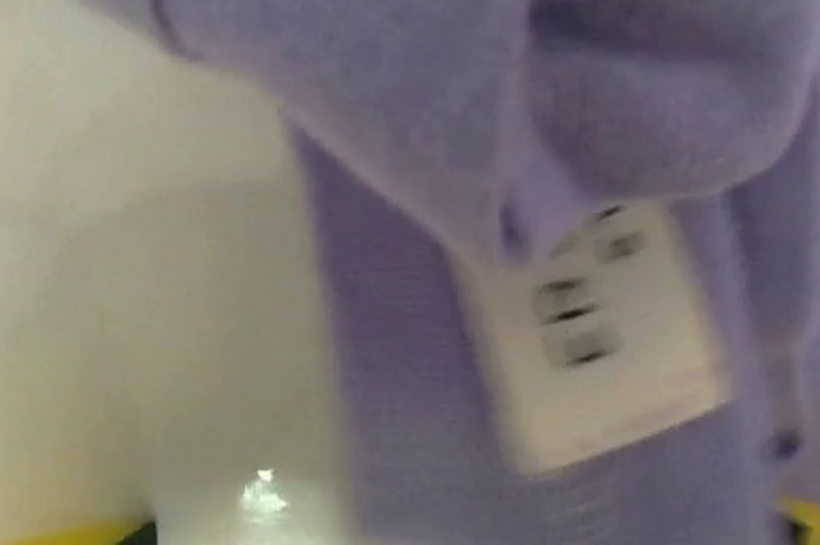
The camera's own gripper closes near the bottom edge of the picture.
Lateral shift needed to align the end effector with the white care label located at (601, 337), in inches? Around 0.6 in right.
